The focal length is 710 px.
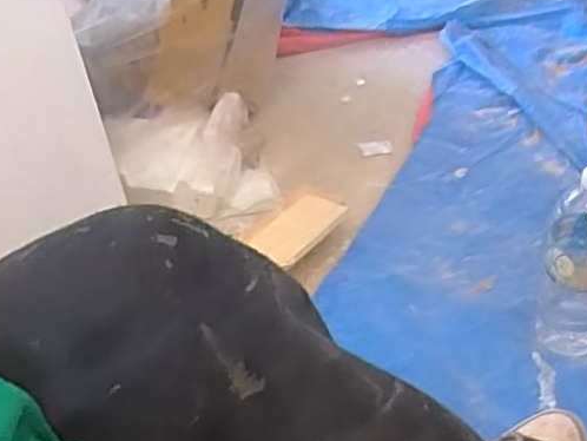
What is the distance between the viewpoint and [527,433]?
73.6 centimetres

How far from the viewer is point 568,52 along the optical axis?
142.1 centimetres

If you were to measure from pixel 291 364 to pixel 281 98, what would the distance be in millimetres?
1082

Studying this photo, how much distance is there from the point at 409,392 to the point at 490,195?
699 mm

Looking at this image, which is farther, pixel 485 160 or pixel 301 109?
pixel 301 109

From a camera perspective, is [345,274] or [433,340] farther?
[345,274]

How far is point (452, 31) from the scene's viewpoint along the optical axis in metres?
1.50

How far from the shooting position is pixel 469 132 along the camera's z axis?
1249mm

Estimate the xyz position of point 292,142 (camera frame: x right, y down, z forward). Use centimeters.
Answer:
(-0.1, -14.2, 130.0)

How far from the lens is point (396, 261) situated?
1.01 m

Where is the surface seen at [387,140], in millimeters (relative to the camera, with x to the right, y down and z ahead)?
(165, -140, 1260)

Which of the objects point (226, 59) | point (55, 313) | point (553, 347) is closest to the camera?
point (55, 313)

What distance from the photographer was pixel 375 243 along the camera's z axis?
3.397ft

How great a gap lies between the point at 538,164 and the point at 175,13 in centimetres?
62.5

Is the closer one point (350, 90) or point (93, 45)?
point (93, 45)

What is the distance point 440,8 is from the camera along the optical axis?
5.242 ft

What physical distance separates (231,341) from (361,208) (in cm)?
76.9

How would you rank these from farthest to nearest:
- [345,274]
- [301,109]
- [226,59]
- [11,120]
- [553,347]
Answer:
[301,109] → [226,59] → [345,274] → [553,347] → [11,120]

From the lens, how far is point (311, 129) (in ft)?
4.35

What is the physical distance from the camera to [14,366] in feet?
1.05

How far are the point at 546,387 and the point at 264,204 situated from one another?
1.802 ft

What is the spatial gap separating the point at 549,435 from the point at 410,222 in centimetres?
41.8

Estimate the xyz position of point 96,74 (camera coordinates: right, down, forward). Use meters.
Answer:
(-0.311, -0.229, 1.132)
